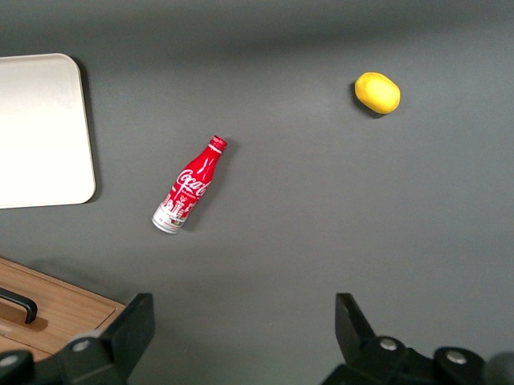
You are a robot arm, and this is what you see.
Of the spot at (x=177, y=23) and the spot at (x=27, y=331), the spot at (x=27, y=331) is higher.
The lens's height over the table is 56.6 centimetres.
